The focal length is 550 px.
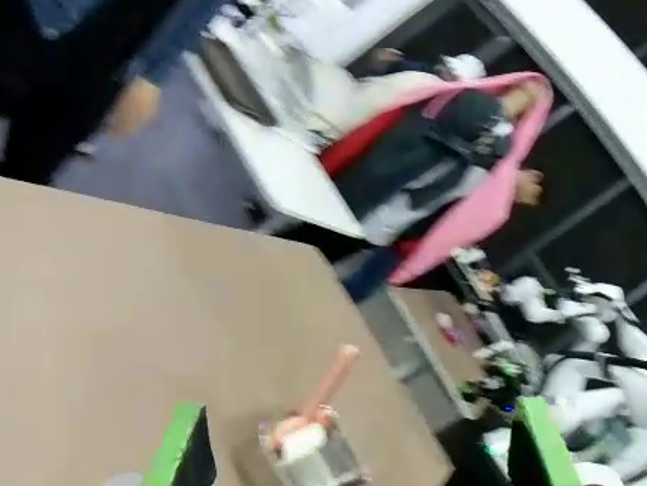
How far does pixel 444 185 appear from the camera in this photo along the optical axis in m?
1.979

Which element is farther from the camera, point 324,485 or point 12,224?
point 324,485

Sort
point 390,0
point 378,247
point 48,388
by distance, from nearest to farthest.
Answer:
point 48,388 < point 378,247 < point 390,0

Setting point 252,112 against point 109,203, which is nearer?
point 109,203

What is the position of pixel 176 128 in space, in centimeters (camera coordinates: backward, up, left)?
(-311.3, 67.6, 87.0)

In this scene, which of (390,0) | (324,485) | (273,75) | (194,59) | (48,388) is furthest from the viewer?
(390,0)

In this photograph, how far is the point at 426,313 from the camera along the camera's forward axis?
7.565 ft

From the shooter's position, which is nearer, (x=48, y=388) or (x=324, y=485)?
(x=48, y=388)

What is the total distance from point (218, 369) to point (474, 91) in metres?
1.638

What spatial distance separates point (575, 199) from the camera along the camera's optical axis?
163.73 inches

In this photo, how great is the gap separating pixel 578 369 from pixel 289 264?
0.671 meters

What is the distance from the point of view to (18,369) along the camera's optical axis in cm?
41.4

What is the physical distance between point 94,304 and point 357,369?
1.955 feet

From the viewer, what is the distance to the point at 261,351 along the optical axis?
78.0cm

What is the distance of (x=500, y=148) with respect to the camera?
6.314 feet

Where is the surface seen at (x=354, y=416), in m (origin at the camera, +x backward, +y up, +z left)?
(-0.891, -0.292, -0.050)

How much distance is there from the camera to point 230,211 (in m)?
3.071

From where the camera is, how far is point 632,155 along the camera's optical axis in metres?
3.756

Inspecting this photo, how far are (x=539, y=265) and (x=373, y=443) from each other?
3.839 m

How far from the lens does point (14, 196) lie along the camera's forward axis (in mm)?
532

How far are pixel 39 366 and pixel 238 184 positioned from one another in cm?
300.7

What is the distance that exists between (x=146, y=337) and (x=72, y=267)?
0.115 m

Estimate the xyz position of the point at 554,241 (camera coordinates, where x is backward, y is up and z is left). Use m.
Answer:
(-4.244, 0.021, -1.904)
